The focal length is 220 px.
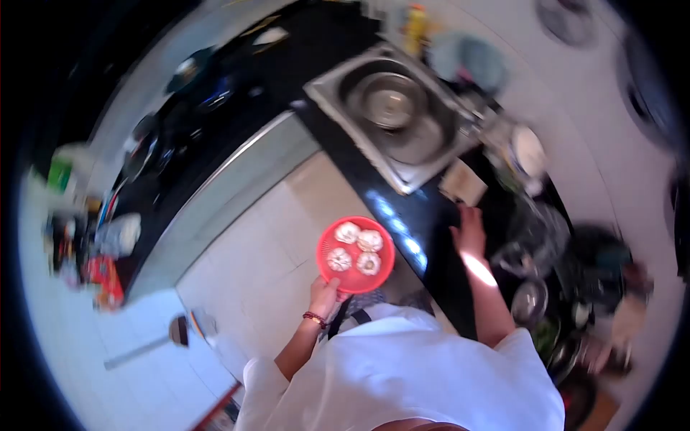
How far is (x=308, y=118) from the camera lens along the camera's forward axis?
67.5 centimetres

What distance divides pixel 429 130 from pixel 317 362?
2.702ft

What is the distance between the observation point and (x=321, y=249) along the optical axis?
510mm

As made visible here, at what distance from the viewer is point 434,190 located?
63.9 cm

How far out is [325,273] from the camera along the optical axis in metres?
0.505

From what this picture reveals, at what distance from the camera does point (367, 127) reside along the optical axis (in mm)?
745

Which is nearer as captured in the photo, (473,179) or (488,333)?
(488,333)

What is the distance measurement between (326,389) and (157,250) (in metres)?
1.150

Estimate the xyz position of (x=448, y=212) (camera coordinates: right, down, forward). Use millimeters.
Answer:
(285, -43, 637)

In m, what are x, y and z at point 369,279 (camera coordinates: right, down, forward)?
(0.032, 0.130, 0.530)

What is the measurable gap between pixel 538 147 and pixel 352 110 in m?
0.661

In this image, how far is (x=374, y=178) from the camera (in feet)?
2.147

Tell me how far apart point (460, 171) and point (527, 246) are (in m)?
0.346

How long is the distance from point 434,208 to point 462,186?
11.3cm

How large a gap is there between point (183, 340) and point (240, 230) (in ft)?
3.425

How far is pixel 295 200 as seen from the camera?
143.8 cm

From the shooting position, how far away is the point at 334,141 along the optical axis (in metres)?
0.665

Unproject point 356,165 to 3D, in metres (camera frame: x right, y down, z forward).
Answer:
(0.001, -0.187, 0.661)

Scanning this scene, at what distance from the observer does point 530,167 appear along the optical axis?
466 mm
